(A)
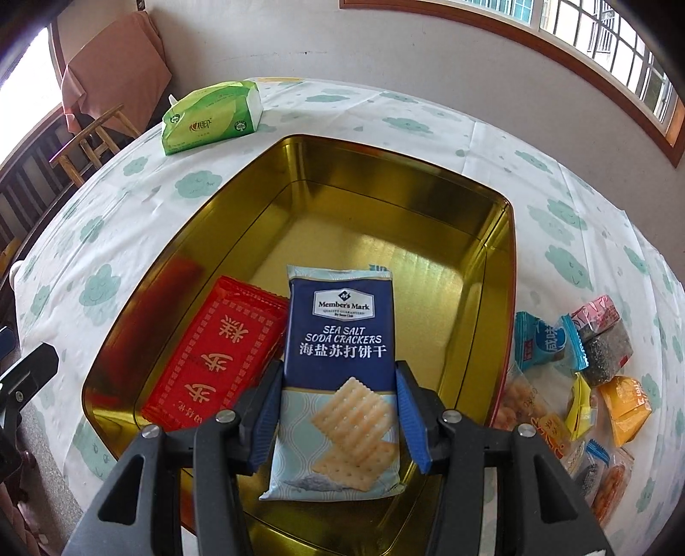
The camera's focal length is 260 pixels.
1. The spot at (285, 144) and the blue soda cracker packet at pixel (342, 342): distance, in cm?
about 15.4 cm
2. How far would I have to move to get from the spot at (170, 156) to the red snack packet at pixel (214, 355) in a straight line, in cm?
about 31.0 cm
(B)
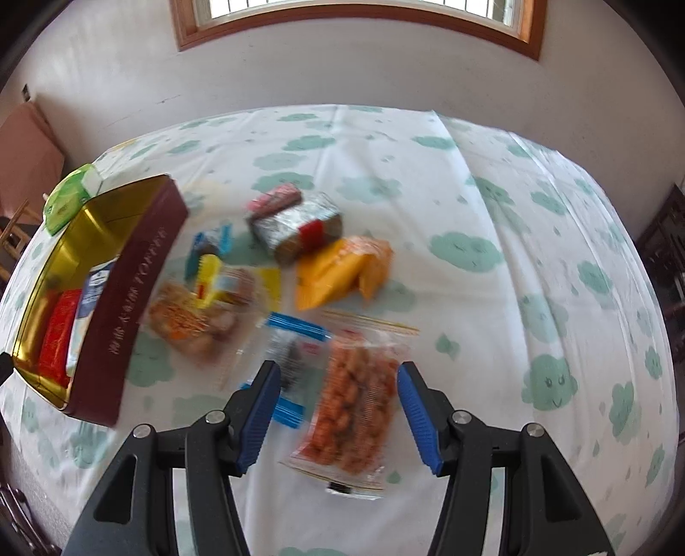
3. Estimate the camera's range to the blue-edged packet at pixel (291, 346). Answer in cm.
about 14.8 cm
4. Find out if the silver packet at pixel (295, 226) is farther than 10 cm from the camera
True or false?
true
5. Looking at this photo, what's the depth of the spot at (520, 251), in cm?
about 20.4 cm
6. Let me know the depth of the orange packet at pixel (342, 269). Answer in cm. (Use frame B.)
about 15.2 cm
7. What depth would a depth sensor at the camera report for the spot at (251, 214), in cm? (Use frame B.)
about 18.8 cm
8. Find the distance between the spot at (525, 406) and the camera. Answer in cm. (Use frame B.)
about 13.4 cm
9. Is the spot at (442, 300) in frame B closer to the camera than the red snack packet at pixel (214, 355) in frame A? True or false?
false
